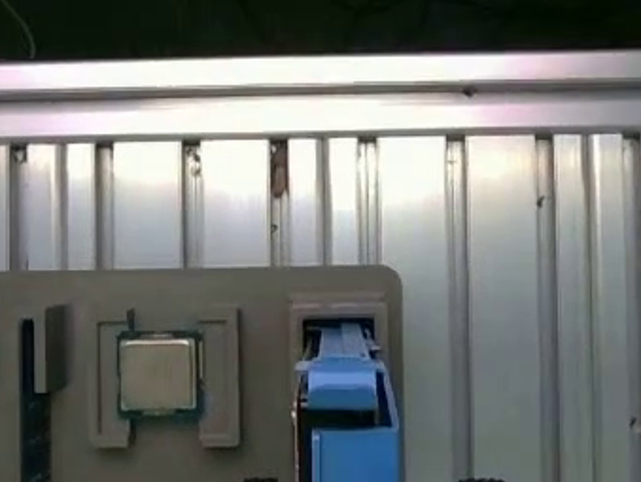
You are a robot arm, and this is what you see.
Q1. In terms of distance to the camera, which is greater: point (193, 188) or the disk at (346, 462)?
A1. Point (193, 188).

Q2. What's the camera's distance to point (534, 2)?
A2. 115.8 centimeters.

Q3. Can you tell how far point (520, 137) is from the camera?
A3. 33.7 centimeters.

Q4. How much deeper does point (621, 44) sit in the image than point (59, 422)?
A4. 82.6 centimeters.

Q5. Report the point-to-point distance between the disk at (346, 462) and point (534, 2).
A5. 111.7 centimeters.

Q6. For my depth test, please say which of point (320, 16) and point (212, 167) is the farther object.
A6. Point (320, 16).

